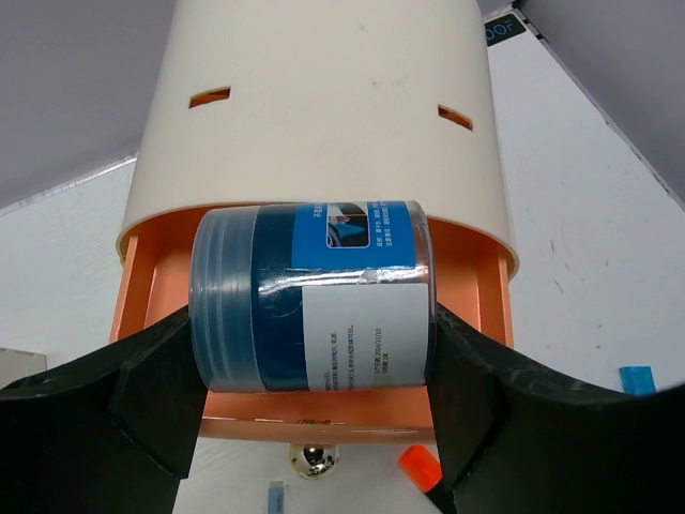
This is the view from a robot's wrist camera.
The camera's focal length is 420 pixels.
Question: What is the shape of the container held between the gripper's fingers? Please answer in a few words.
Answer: Cylindrical, like a jar.

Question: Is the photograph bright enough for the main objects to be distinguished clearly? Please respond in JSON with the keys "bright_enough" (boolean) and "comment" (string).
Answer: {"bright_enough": true, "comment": "The scene is adequately lit, and the main objects are easily distinguished."}

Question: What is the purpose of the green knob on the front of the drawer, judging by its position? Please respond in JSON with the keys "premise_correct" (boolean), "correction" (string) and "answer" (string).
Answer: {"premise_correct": false, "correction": "The knob is not green; it is a shiny metallic colour.", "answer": "It appears to serve as a handle for pulling the drawer open."}

Question: I'm wondering how far the spot at column 350, row 90 is from the white label seen at column 310, row 311.
Answer: Approx. 11.7 cm

